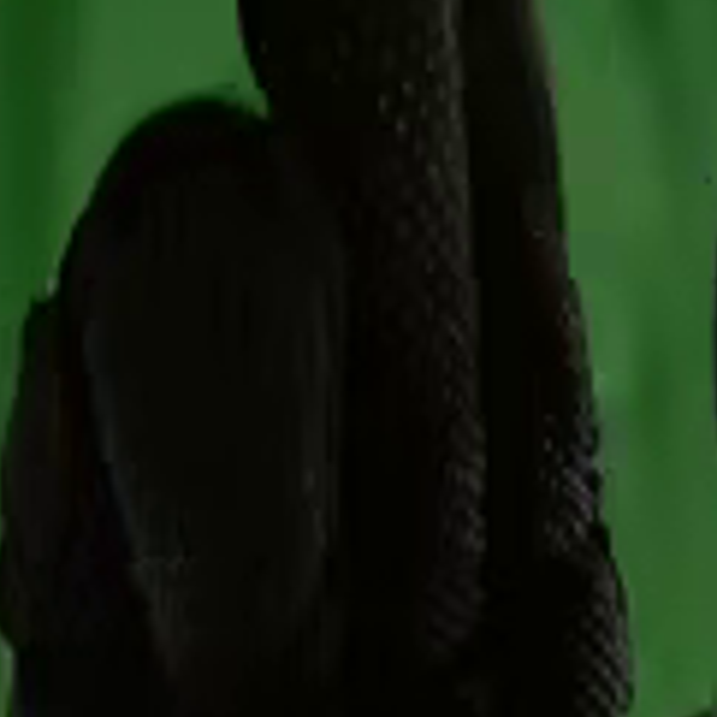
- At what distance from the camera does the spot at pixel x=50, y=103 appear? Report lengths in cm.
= 124.9
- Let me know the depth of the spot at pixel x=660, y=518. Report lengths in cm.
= 137.0
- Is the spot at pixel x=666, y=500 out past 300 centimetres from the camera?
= no
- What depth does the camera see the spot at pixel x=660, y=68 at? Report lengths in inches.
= 49.0
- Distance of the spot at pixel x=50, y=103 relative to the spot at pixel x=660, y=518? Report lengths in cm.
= 127.7
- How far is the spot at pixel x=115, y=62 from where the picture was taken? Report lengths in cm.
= 125.2
